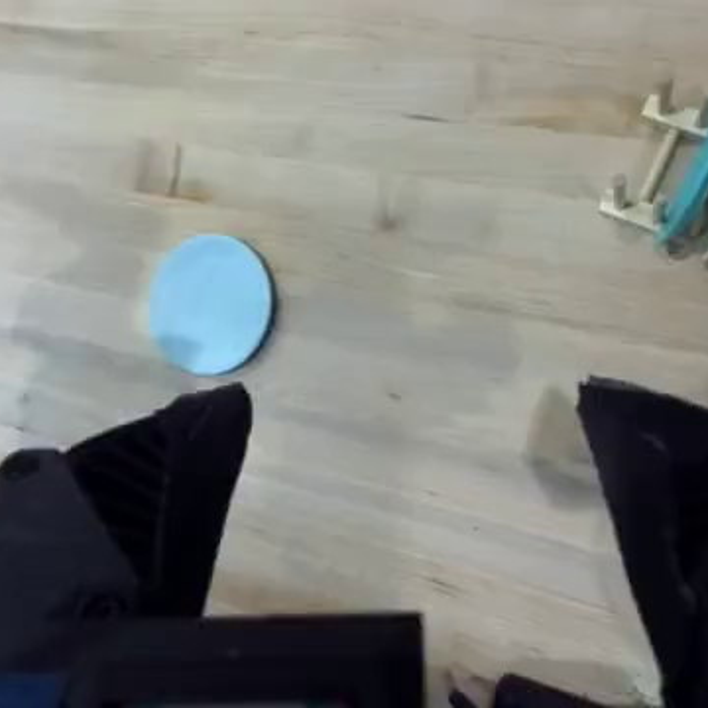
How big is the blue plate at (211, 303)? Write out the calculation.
Real size ≈ 11.5 cm
Opposite edges: (200, 373), (223, 234)
Size in pixels = √((223 − 200)² + (373 − 234)²) = 141 px
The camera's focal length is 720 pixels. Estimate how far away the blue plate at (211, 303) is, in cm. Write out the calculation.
Depth = focal length × real size / size in pixels = 720 × 11.5 / 141 = 58.7 cm
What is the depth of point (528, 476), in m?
0.51
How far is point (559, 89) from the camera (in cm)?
51.3
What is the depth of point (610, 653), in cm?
48.1
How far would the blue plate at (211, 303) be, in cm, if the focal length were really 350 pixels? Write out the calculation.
Depth = focal length × real size / size in pixels = 350 × 11.5 / 141 = 28.5 cm
